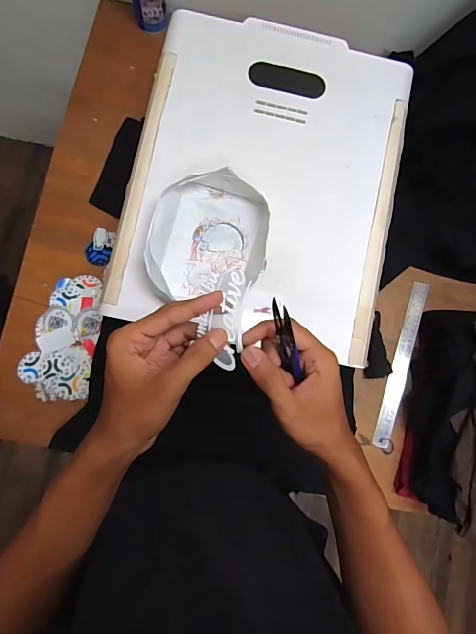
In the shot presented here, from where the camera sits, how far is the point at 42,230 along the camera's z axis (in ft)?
2.308

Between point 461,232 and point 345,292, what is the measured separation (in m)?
0.266

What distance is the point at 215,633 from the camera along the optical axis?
261mm

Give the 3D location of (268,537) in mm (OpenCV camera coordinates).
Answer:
(29, 209, 359)

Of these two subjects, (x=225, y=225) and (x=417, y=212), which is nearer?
(x=225, y=225)

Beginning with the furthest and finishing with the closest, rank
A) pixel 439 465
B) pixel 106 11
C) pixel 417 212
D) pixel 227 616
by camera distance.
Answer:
pixel 106 11
pixel 417 212
pixel 439 465
pixel 227 616

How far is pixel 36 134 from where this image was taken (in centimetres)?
160.8

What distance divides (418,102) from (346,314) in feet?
1.307

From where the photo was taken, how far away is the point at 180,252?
55.1cm

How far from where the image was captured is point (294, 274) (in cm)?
57.5

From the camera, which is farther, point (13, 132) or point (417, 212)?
point (13, 132)

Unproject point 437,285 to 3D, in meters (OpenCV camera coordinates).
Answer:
(0.393, -0.063, 0.745)

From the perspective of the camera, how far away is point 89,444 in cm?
30.1

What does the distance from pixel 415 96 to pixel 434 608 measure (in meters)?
0.724

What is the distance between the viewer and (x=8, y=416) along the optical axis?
0.654 metres

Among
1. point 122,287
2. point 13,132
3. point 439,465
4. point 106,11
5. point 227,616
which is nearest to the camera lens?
point 227,616

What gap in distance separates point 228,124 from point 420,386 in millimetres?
558

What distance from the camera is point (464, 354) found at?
61.1cm

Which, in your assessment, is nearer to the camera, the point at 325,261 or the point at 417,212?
the point at 325,261

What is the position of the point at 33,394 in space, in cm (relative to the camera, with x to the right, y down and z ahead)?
(-36.1, 13.6, 67.1)

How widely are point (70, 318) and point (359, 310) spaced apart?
1.632ft

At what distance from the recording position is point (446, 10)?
71.1 centimetres

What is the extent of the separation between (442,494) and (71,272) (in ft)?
2.451
